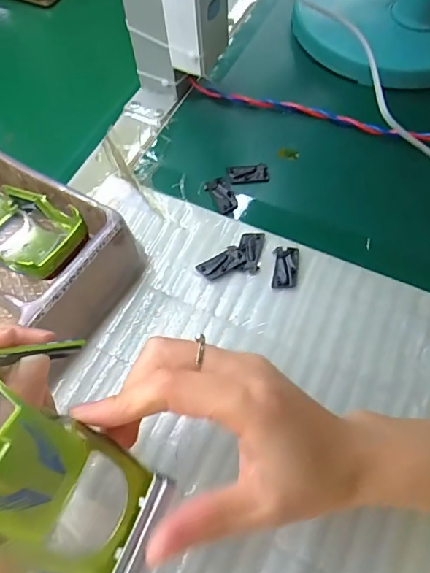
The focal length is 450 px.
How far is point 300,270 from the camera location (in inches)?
12.63

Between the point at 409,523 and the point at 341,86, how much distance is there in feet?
1.26

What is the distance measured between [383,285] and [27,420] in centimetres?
24.7

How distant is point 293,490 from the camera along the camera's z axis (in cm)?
17.7

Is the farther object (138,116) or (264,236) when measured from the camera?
(138,116)

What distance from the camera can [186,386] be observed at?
0.18 meters

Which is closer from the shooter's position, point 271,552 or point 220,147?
point 271,552

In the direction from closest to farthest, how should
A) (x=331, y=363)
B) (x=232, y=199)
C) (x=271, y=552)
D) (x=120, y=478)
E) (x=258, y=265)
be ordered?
(x=120, y=478) < (x=271, y=552) < (x=331, y=363) < (x=258, y=265) < (x=232, y=199)

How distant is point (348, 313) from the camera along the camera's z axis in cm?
30.4

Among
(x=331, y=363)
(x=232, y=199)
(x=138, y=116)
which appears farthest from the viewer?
(x=138, y=116)

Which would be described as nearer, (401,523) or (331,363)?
(401,523)

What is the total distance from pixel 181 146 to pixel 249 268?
0.14m

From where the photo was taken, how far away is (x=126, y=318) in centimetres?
30.9

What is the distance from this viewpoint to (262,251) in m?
0.33

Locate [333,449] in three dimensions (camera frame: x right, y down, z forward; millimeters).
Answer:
(51, 69, 191)

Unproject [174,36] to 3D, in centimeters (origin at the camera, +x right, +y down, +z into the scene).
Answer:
(-3.2, -19.6, 35.1)

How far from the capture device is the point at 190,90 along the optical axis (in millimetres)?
413

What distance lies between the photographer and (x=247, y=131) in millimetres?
407

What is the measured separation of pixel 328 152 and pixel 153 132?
155 mm

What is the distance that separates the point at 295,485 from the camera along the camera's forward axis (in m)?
0.18

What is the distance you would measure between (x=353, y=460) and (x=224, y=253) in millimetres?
174

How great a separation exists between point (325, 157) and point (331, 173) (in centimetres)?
1.6

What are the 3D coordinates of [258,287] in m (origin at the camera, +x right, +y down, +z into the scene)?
(0.030, 0.000, 0.315)
